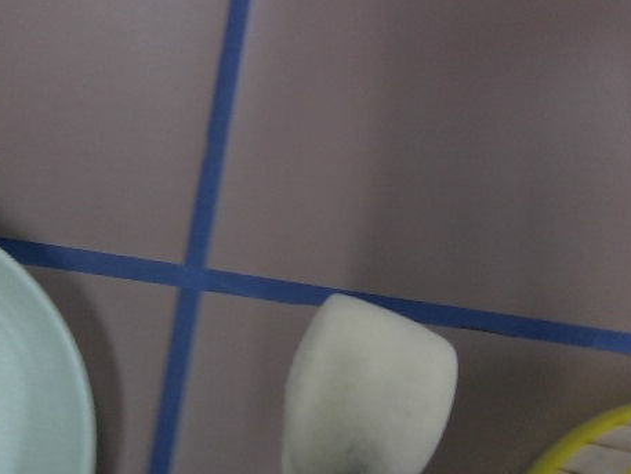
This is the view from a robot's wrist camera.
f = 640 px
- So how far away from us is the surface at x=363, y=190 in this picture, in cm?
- Around 29.9 centimeters.
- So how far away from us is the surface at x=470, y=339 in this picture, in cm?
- Around 29.5 centimeters.
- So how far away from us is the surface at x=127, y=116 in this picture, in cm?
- Around 28.4 centimeters.
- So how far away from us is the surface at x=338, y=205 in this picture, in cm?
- Around 29.6 centimeters.
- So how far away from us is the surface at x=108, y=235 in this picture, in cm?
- Around 27.2 centimeters.
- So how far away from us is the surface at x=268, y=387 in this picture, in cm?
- Around 27.3 centimeters.
